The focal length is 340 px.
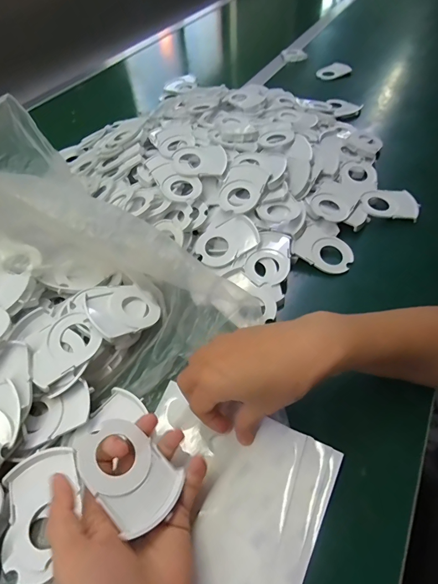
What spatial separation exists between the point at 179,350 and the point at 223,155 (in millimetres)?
278

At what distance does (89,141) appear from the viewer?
2.011 ft

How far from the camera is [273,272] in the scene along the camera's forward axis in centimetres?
40.8

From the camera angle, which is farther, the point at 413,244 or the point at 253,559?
the point at 413,244

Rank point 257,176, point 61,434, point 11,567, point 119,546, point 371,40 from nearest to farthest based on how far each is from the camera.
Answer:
point 119,546
point 11,567
point 61,434
point 257,176
point 371,40

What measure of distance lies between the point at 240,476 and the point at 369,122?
66.2 cm

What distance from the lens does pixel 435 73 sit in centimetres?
113.6

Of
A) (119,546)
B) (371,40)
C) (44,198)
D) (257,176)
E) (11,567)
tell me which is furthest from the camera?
(371,40)

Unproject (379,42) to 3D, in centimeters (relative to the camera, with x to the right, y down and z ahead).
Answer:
(56.9, -88.5, 120.5)

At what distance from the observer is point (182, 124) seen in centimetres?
52.9

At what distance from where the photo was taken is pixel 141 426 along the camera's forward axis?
10.73 inches

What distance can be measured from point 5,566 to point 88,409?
11.8cm

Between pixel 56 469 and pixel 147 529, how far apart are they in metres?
0.106

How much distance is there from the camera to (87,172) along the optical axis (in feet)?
1.693

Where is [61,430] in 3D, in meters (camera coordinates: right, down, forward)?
(-0.141, 0.124, 0.306)

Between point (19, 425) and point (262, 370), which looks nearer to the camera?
point (262, 370)

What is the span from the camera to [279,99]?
67.6cm

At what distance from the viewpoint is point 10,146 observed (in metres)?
0.415

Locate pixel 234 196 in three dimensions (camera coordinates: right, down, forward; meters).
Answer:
(0.020, -0.126, 0.450)

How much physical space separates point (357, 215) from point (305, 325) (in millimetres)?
283

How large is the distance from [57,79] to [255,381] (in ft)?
9.335

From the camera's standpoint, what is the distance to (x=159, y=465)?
266mm

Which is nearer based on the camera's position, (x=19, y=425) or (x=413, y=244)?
(x=19, y=425)
